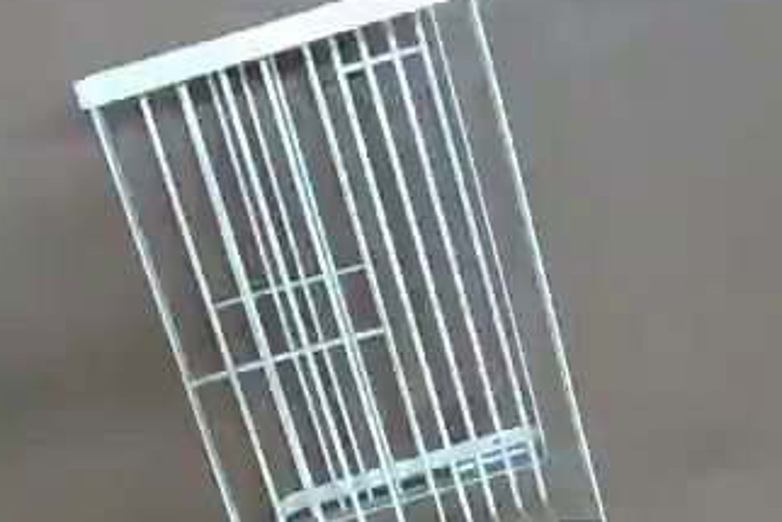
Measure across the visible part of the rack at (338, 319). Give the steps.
True size: about 24.2 cm
Opposite edges: (184, 391), (547, 282)
Size in pixels = sqrt((547 - 184)^2 + (391 - 282)^2) = 379 px
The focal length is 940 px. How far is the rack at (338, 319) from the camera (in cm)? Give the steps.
Depth = focal length * true size / size in pixels = 940 * 24.2 / 379 = 60.0 cm
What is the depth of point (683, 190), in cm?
59.4
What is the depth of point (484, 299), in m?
0.602
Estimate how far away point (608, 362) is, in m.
0.612
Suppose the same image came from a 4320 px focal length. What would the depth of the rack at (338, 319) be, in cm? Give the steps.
Depth = focal length * true size / size in pixels = 4320 * 24.2 / 379 = 275.8 cm
